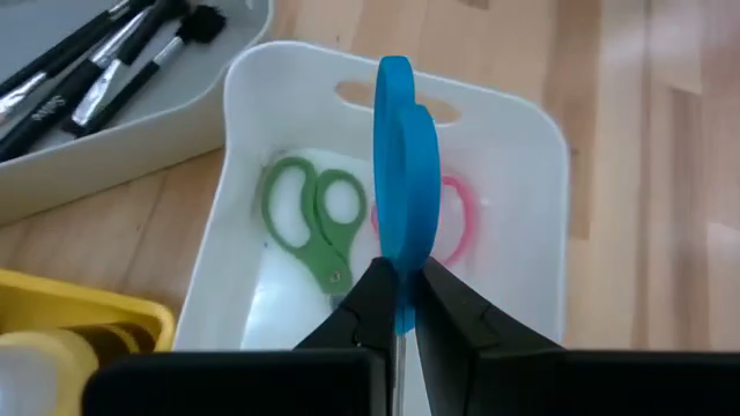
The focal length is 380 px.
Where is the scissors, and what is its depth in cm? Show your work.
Pixel: (322, 253)
Endpoints: (265, 223), (352, 240)
Size in the image = √((352 − 265)² + (240 − 223)²) = 89 px
Actual size ≈ 4.7 cm
Depth = focal length × actual size / size in the image = 380 × 4.7 / 89 = 20.1 cm
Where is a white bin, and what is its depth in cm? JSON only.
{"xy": [256, 305], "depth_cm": 19.1}
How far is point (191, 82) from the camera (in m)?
0.218
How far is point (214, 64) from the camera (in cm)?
22.3
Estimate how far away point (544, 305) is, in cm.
14.1
